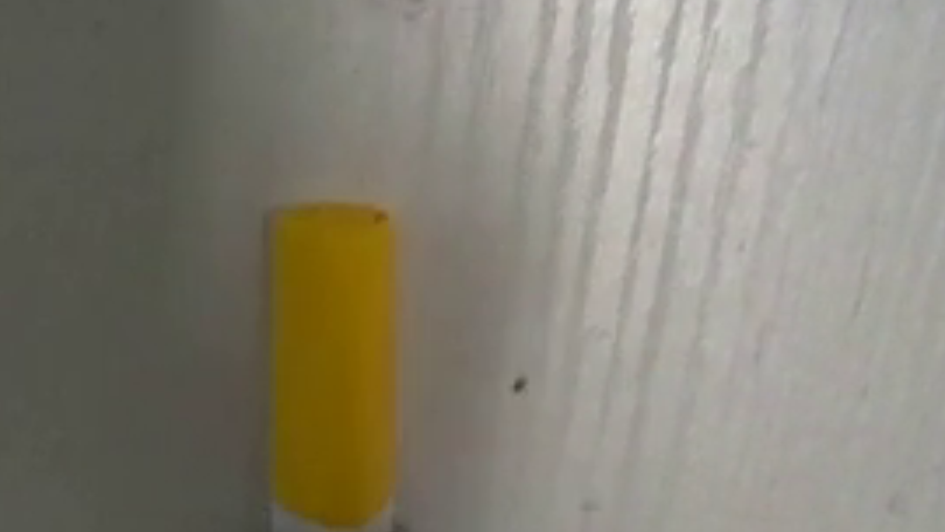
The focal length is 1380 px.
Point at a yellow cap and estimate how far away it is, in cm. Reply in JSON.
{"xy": [330, 250], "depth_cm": 13.1}
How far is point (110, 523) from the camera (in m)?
0.145
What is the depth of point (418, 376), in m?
0.141
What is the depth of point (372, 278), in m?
0.133
